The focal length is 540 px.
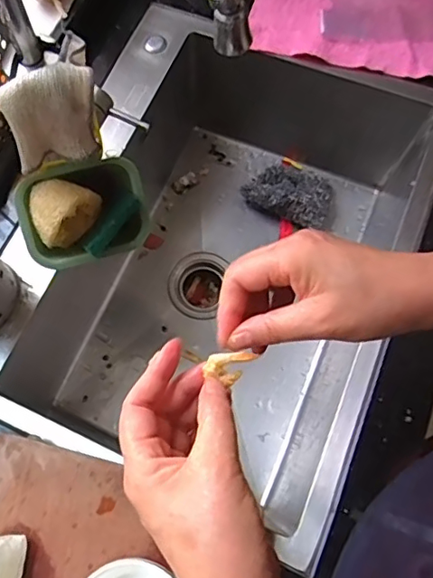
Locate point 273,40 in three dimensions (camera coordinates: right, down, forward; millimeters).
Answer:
(77, -343, 742)

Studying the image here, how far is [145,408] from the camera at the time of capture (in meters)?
0.31

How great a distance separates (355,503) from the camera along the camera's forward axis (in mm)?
565

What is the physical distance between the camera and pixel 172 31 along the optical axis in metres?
0.75

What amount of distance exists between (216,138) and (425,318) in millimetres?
680

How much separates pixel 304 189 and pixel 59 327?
0.43m

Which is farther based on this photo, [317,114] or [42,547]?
[317,114]

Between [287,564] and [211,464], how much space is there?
319mm

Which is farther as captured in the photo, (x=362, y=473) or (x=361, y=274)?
(x=362, y=473)

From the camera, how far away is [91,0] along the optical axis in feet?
3.06

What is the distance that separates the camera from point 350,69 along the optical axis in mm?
734

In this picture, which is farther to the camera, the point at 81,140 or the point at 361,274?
the point at 81,140

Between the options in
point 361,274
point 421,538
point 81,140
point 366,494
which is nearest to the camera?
point 361,274

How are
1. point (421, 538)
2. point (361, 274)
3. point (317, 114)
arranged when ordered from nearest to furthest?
point (361, 274) < point (421, 538) < point (317, 114)

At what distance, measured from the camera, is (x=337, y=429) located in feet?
1.92

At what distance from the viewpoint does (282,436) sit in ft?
2.57

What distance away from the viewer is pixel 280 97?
82.9 centimetres

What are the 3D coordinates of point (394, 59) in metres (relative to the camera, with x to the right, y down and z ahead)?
(0.235, -0.308, 0.735)

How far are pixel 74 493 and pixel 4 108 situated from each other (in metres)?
0.37

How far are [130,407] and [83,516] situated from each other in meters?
0.27

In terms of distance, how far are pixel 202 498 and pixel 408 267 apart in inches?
6.85

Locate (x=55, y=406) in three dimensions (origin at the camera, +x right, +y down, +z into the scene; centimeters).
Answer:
(-23.4, 16.9, 76.9)

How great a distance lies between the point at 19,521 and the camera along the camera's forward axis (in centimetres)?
51.7
